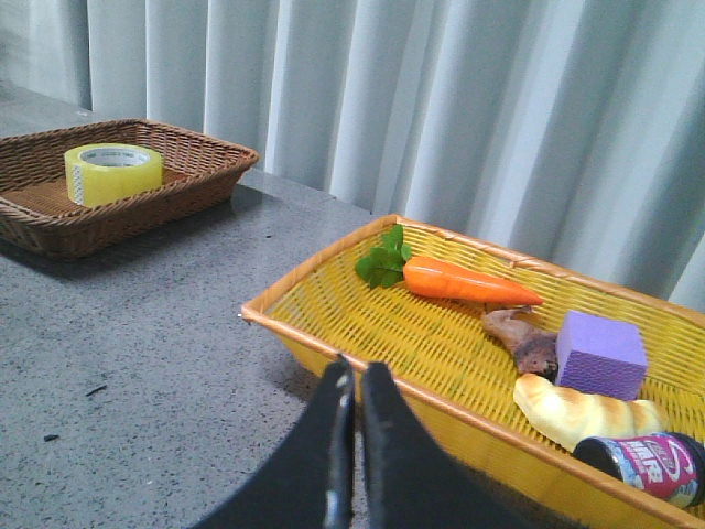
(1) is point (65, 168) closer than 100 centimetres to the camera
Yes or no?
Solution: Yes.
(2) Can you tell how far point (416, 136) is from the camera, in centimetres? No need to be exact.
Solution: 79 centimetres.
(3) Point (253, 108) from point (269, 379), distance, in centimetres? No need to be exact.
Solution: 62 centimetres.
